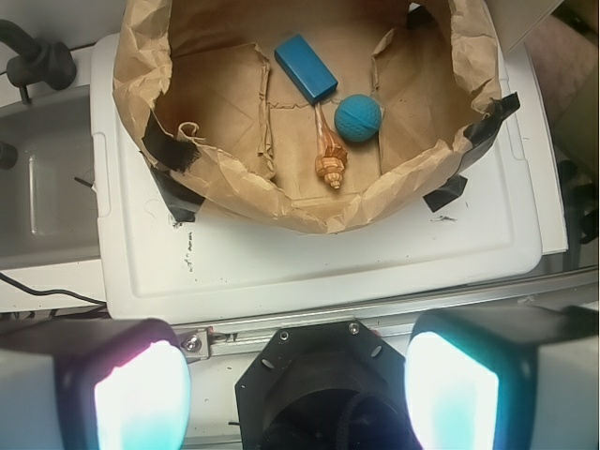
Find the distance between the spot at pixel (427, 158) and the camera. (in metres)
0.165

Where in the image do you see the tan brown-striped spiral shell, and how far from the camera (in metres)? (Use "not visible" if it's out of view.)
(329, 159), 0.263 m

Point to a teal ball. (Use "not visible" if it's out of view.)
(358, 118)

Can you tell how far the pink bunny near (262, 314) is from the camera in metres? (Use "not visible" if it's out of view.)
not visible

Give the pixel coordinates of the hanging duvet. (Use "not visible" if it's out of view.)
not visible

Find which of the spot at pixel (41, 234) and the blue rectangular block near (306, 67) lies farther from the camera. (Use "not visible" if it's out of view.)
spot at pixel (41, 234)

